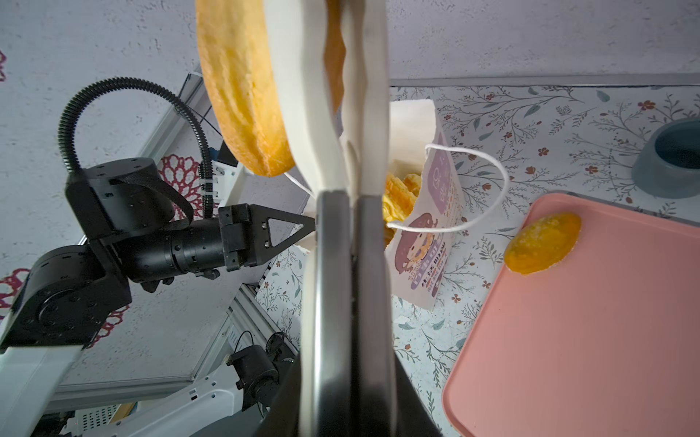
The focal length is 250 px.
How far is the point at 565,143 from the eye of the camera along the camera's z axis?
43.6cm

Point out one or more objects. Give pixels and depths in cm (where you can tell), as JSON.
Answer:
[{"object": "grey bowl", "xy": [670, 162]}, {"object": "white paper bag", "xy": [427, 242], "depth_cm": 31.9}]

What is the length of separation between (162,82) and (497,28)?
67.8cm

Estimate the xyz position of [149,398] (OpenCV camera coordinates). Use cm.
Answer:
(-50.5, 44.3, 62.1)

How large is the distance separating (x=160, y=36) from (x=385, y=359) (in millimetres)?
638

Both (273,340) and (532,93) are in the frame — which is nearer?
(532,93)

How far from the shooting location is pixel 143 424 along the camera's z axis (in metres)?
0.338

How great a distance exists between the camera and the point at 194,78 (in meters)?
0.497

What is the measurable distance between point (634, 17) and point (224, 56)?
0.621 meters

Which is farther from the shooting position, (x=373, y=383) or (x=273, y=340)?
(x=273, y=340)

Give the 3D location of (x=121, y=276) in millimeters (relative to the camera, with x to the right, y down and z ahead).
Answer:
(-235, 63, 255)

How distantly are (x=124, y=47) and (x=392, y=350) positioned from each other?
2.055 feet

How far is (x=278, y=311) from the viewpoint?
636 millimetres

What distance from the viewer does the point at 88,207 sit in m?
0.225

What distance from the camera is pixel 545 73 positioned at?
51.5cm

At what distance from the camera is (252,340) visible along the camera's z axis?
0.642 m

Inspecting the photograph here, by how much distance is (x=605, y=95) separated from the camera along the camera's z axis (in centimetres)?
43.1

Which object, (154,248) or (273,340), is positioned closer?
(154,248)
